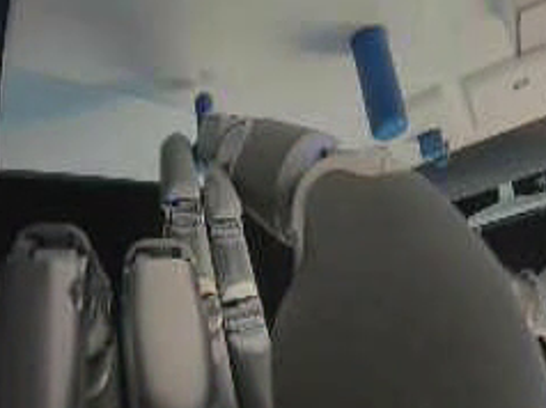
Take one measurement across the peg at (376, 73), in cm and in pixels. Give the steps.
Actual size ~ 4.2 cm
Opposite edges: (364, 26), (393, 139)
Size in pixels = sqrt((393 - 364)**2 + (139 - 26)**2) = 117 px
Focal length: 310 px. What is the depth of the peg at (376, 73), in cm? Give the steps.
Depth = focal length * actual size / size in pixels = 310 * 4.2 / 117 = 11.1 cm
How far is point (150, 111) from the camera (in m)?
0.147
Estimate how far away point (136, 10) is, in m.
0.086
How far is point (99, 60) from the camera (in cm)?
10.1
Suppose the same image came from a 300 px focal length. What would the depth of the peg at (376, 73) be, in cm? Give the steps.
Depth = focal length * actual size / size in pixels = 300 * 4.2 / 117 = 10.8 cm
